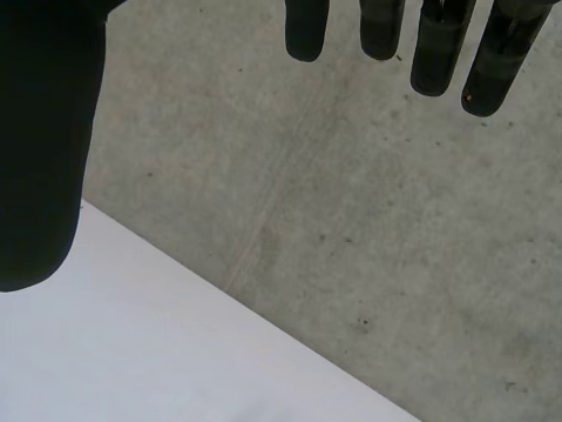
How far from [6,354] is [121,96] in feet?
1.721

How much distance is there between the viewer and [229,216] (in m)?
0.726

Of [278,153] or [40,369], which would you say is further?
[278,153]

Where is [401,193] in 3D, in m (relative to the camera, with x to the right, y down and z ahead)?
(0.167, -0.024, 0.636)

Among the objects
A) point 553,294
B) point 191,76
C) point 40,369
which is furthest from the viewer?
point 191,76

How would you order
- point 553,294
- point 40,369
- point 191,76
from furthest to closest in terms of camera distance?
point 191,76 > point 553,294 > point 40,369

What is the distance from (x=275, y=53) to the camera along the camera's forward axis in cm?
70.0

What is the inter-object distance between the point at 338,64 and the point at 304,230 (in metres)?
0.246

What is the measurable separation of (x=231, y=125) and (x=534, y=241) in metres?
0.458

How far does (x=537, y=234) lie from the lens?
1.897ft

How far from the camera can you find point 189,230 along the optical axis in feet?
2.459

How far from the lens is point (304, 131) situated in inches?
26.93

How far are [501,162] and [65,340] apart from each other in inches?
21.45

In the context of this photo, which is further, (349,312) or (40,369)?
(349,312)

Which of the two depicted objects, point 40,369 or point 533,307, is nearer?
point 40,369

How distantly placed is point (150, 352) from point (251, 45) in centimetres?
47.3

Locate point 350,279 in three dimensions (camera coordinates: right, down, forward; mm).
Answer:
(100, 98, 661)

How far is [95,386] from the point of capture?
0.388 metres

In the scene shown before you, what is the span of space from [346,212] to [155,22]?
0.448 metres

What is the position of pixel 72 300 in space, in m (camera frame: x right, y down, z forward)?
(-0.224, 0.096, 0.497)

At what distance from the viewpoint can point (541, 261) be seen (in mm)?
576

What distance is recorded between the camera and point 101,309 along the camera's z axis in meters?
0.506

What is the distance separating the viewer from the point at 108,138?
0.804m
